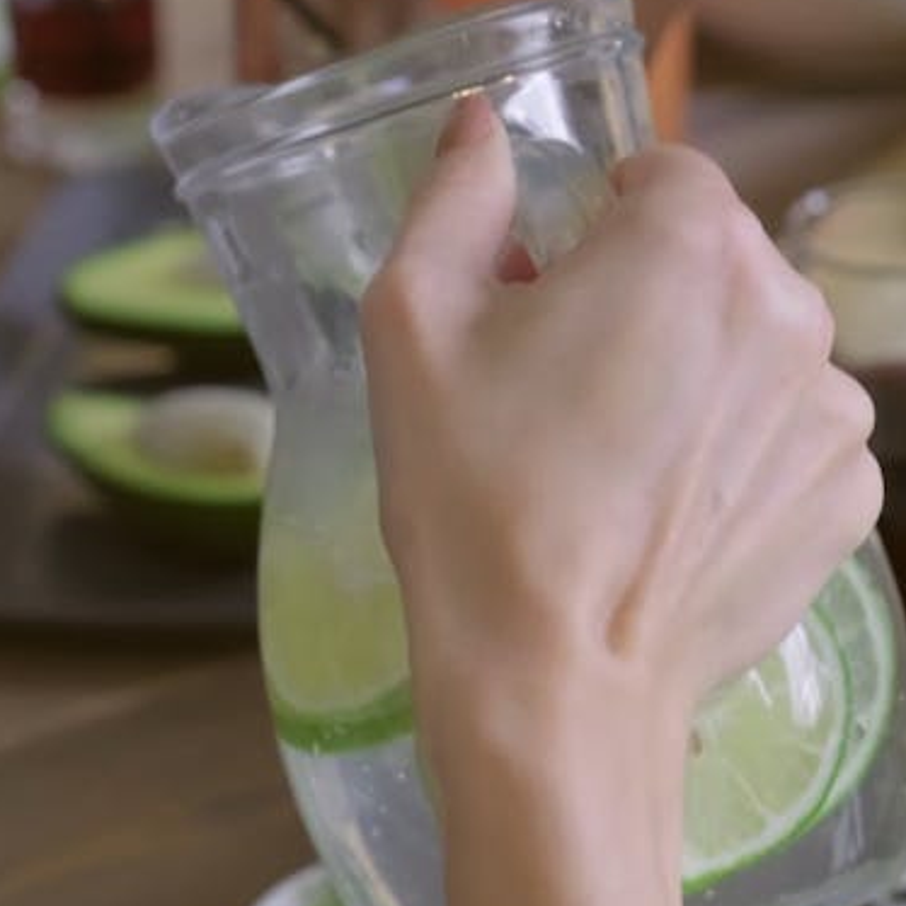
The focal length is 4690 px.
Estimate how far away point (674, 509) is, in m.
0.835
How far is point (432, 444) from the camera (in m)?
0.834
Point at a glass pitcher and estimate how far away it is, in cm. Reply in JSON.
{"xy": [323, 536], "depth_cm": 92.9}
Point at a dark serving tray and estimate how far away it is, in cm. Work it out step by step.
Pixel: (6, 473)
Edge pixels: (6, 623), (54, 192)
Apparent size = sqrt((54 - 6)**2 + (623 - 192)**2) = 434 px
Actual size ~ 11.8 cm
Depth = focal length * actual size / apparent size = 4690 * 11.8 / 434 = 127.5 cm
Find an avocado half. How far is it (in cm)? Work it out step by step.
Pixel: (173, 461)
Edge pixels: (49, 408), (260, 497)
Apparent size = sqrt((260 - 49)**2 + (497 - 408)**2) = 229 px
Actual size ~ 6.0 cm
Depth = focal length * actual size / apparent size = 4690 * 6.0 / 229 = 122.9 cm
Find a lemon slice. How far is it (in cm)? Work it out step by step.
Pixel: (764, 757)
Edge pixels: (694, 890), (827, 626)
Apparent size = sqrt((827 - 694)**2 + (890 - 626)**2) = 296 px
Actual size ~ 5.8 cm
Depth = focal length * actual size / apparent size = 4690 * 5.8 / 296 = 91.9 cm
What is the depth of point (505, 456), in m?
0.830
